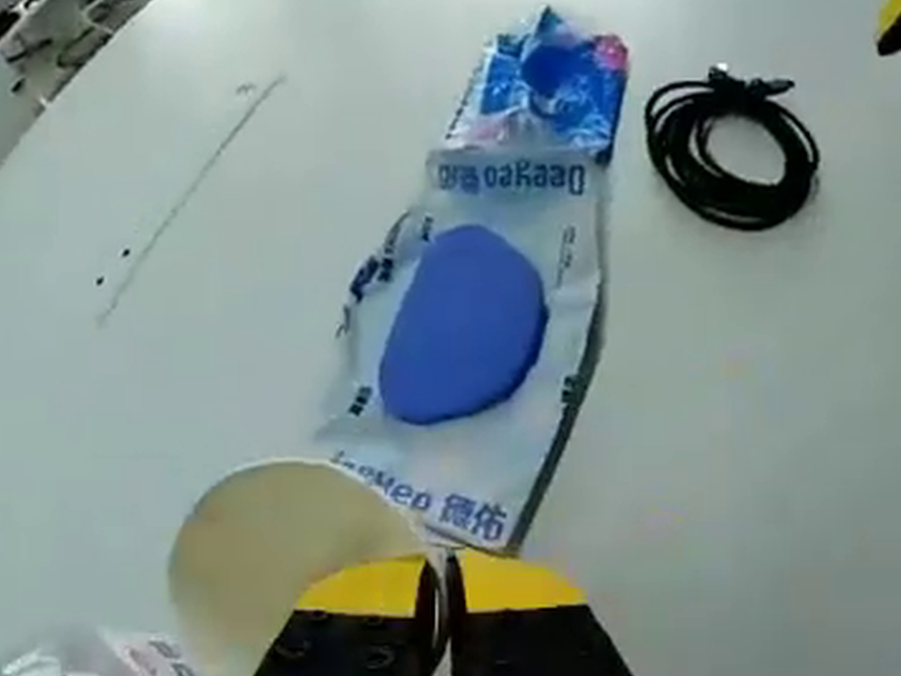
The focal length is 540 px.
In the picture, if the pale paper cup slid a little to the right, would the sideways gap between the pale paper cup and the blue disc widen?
No
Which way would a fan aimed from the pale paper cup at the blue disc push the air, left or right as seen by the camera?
Right
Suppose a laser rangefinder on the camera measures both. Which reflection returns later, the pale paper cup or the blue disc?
The blue disc
